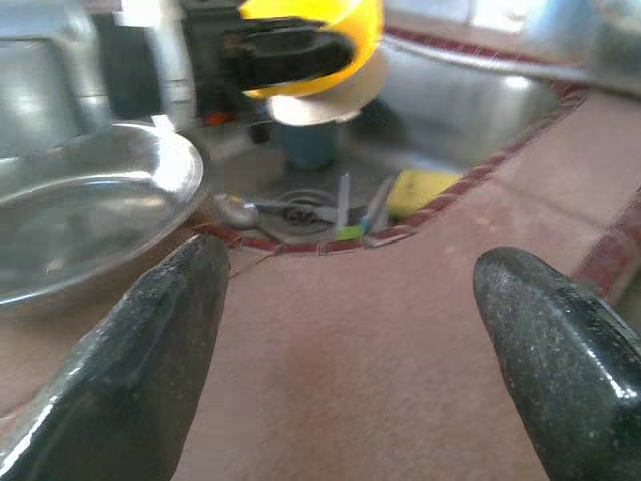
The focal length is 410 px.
depth gap the steel bowl at (81, 214) vs the spot at pixel (129, 22) = 31 mm
camera-nearest of the spot at pixel (146, 331) and the spot at pixel (594, 219) = The spot at pixel (146, 331)
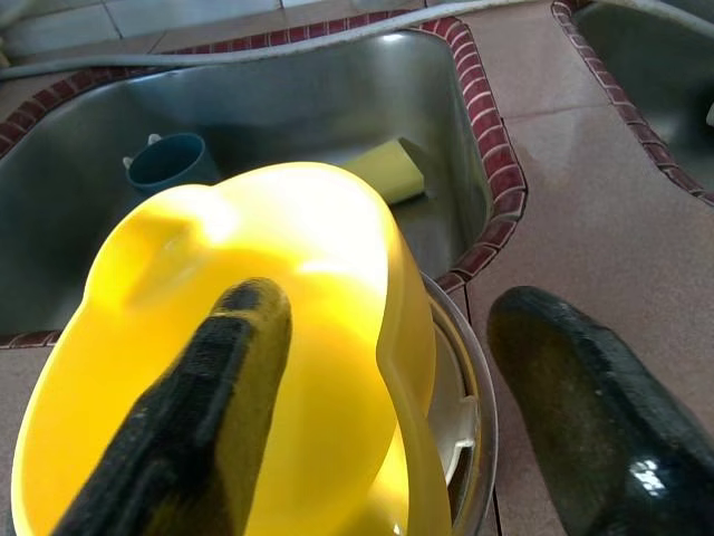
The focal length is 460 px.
depth gap the spot at pixel (565, 228) vs the shallow metal dish at (474, 419) = 77 mm
camera-nearest of the spot at pixel (124, 353) and the spot at pixel (649, 248) = The spot at pixel (124, 353)
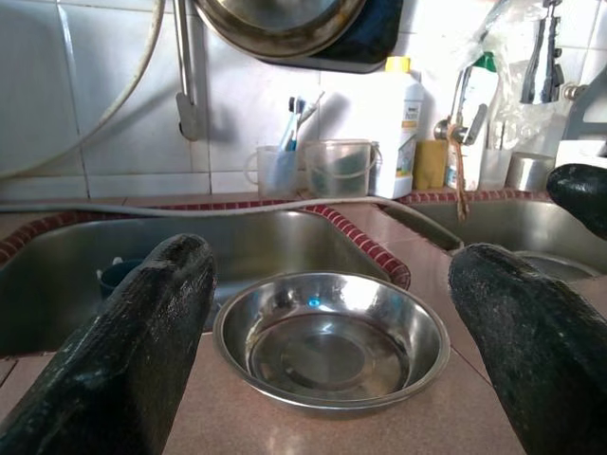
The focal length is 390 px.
depth gap the bowl at (332, 336) vs the spot at pixel (131, 279) = 209 mm
camera-nearest of the spot at pixel (142, 200) and the spot at pixel (375, 432) = The spot at pixel (375, 432)
